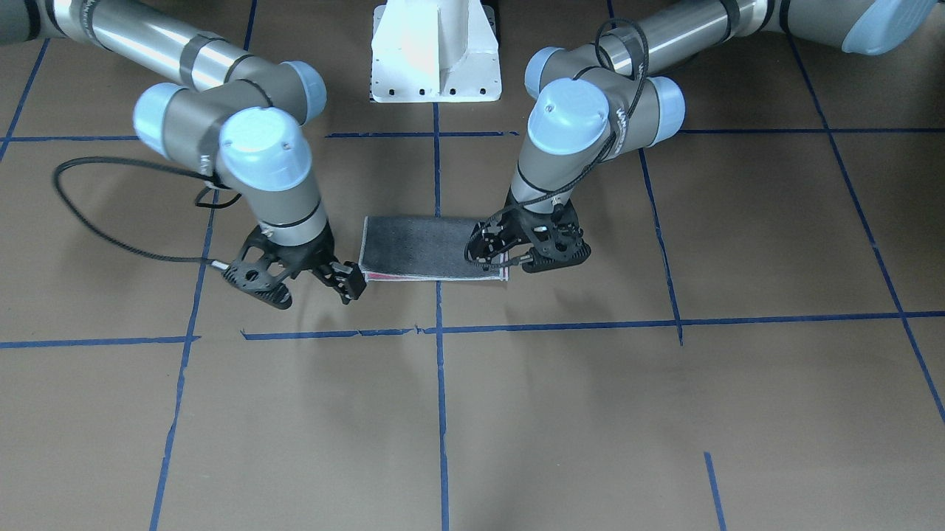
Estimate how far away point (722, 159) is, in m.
1.005
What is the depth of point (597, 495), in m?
0.745
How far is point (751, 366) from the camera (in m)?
0.832
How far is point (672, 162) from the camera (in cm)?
99.5
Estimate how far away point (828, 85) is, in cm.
108.6
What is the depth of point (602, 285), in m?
0.879
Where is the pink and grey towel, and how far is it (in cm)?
(393, 248), 88.3 cm
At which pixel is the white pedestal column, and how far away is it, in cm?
(423, 51), 100.6 cm
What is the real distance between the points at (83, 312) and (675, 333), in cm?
96.4
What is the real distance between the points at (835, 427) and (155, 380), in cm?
105.5
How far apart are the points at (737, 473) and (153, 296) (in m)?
0.957
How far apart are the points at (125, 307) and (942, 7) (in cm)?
180.3
